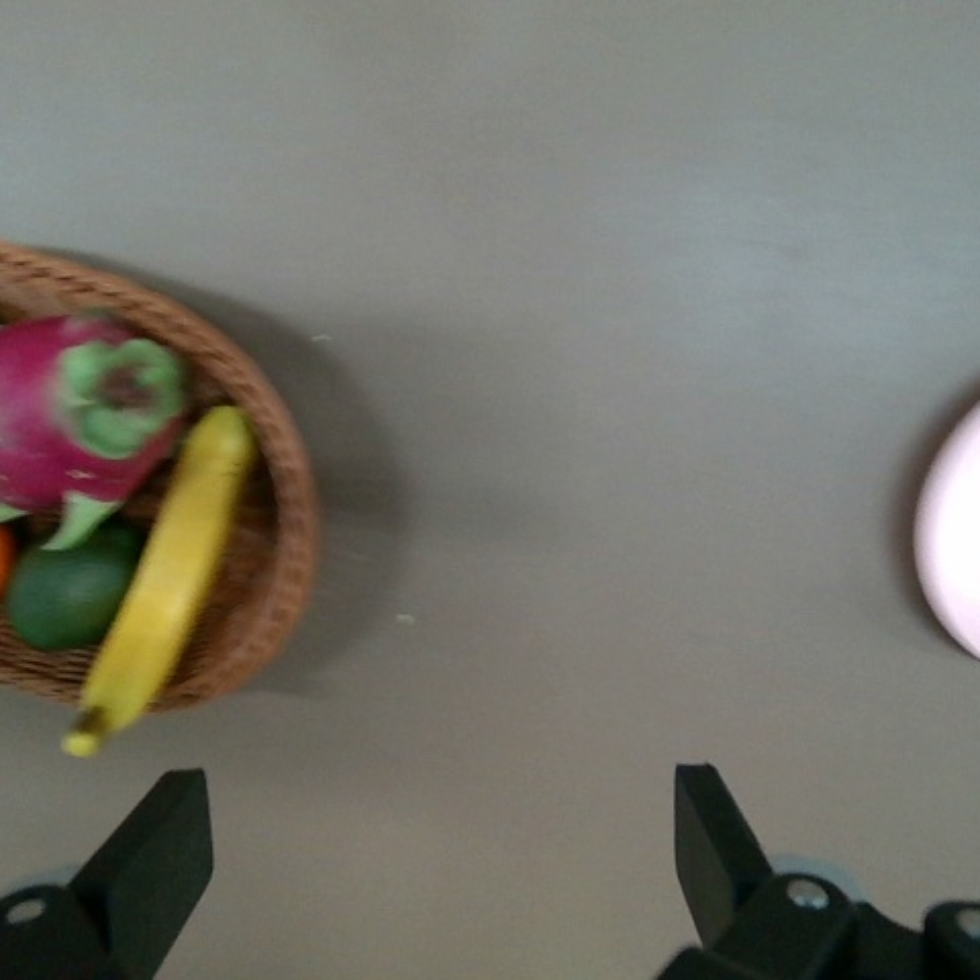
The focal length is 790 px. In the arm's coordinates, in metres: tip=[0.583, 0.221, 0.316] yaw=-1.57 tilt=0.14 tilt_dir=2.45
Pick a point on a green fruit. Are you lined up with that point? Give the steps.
Green fruit: at (66, 593)
Spot straight below the gripper: (519, 474)
Offset right in the image ≈ -0.241 m
Offset up in the image ≈ -0.051 m
Image right, in the arm's axes = (cos(yaw), sin(yaw)) = (cos(-1.57), sin(-1.57)) = (0.001, -1.000)
Image up, in the arm's axes = (-sin(yaw), cos(yaw)) = (1.000, 0.001)
Move = offset right × image right + offset up × image up = -0.241 × (0.001, -1.000) + (-0.051) × (1.000, 0.001) = (-0.051, 0.241) m
Goal = tip + move = (0.583, 0.221) + (-0.051, 0.241) = (0.532, 0.462) m
Length of the move = √((-0.051)² + 0.241²) = 0.246 m
Lined up (within 0.02 m)? 0.246 ≥ 0.02, so no
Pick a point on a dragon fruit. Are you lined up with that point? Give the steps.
Dragon fruit: at (66, 409)
Spot straight below the gripper: (519, 474)
Offset right in the image ≈ -0.202 m
Offset up in the image ≈ 0.053 m
Image right, in the arm's axes = (cos(yaw), sin(yaw)) = (cos(-1.57), sin(-1.57)) = (0.001, -1.000)
Image up, in the arm's axes = (-sin(yaw), cos(yaw)) = (1.000, 0.001)
Move = offset right × image right + offset up × image up = -0.202 × (0.001, -1.000) + 0.053 × (1.000, 0.001) = (0.053, 0.202) m
Goal = tip + move = (0.583, 0.221) + (0.053, 0.202) = (0.636, 0.423) m
Length of the move = √(0.053² + 0.202²) = 0.209 m
Lined up (within 0.02 m)? 0.209 ≥ 0.02, so no
